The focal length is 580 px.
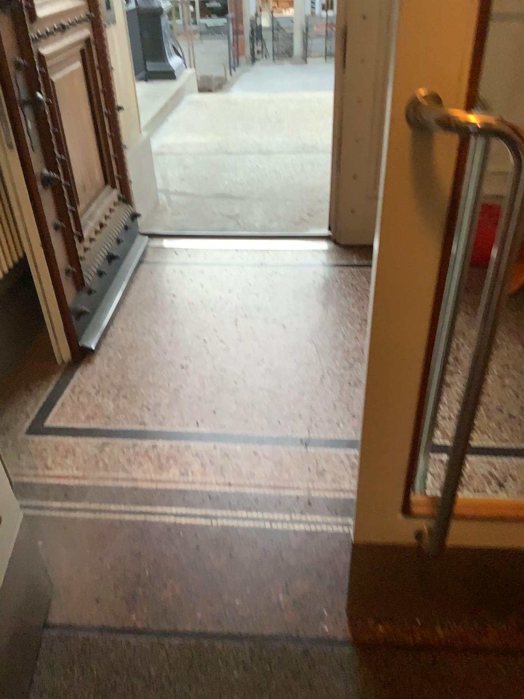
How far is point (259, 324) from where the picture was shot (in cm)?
264

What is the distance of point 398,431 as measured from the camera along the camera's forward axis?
3.74 ft

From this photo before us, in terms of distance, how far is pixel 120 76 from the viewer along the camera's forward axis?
11.3 feet

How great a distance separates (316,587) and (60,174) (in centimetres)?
174

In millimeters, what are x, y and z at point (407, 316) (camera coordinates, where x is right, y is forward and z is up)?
(248, 986, 43)

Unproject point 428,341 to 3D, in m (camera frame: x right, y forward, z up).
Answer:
(0.30, 1.04, 0.00)

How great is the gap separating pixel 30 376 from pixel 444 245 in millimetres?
1927

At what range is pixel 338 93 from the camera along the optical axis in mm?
3094

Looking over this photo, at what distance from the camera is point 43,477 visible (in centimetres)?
191

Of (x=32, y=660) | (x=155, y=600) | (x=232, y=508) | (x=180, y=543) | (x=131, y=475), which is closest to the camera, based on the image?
(x=32, y=660)

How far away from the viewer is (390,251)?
920mm

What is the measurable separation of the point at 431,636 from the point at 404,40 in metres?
1.34

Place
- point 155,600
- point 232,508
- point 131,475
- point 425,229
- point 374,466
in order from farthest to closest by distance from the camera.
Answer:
1. point 131,475
2. point 232,508
3. point 155,600
4. point 374,466
5. point 425,229

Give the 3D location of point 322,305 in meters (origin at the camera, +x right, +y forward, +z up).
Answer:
(0.29, 2.76, 0.17)

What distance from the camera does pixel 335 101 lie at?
3135mm

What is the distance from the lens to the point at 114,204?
2.98 m

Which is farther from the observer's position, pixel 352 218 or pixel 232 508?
pixel 352 218

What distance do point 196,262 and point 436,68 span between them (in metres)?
2.50

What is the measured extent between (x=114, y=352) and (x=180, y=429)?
587 millimetres

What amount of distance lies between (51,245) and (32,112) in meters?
0.50

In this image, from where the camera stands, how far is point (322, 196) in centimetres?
395

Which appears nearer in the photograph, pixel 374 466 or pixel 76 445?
pixel 374 466
